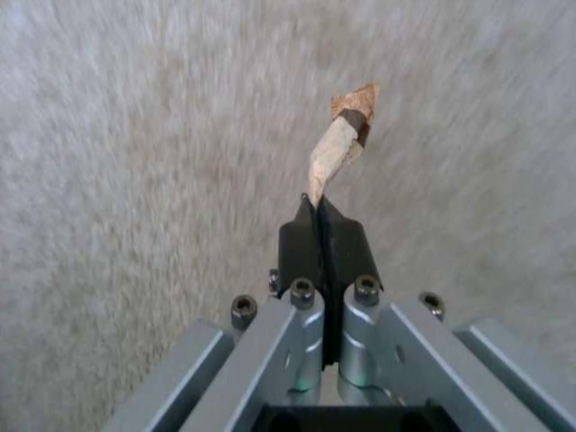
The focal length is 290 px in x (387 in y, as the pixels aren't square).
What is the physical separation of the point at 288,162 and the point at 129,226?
4.06 inches

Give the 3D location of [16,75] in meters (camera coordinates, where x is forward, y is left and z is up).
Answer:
(0.225, 0.214, 0.082)

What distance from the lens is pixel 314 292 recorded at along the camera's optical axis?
93 millimetres

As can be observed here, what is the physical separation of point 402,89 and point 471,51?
3.7 cm

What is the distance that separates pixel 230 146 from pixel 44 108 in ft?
0.509

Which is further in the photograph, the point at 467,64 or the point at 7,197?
the point at 7,197

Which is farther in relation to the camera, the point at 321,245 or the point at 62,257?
the point at 62,257

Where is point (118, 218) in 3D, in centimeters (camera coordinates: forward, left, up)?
(18.1, 10.7, -0.1)

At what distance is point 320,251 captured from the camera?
11.3 cm

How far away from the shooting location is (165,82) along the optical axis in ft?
0.626

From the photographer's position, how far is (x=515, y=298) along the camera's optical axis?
0.416 feet

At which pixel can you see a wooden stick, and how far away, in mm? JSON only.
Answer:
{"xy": [336, 147], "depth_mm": 126}

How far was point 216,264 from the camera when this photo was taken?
0.161 m

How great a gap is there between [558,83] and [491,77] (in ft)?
0.092

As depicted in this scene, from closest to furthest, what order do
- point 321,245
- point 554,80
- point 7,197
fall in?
point 321,245, point 554,80, point 7,197

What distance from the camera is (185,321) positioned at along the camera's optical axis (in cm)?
16.1

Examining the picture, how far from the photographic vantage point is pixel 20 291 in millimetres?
189

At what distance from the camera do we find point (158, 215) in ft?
0.571
